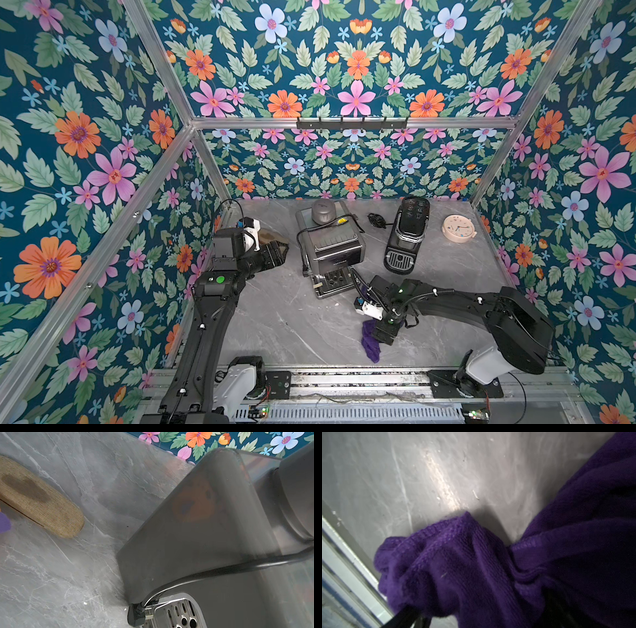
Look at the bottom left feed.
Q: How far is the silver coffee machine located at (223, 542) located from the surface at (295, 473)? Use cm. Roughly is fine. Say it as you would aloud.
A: Seven centimetres.
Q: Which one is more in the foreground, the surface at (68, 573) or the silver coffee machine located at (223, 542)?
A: The silver coffee machine located at (223, 542).
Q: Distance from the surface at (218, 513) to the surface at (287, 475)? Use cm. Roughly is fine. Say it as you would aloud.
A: Six centimetres.
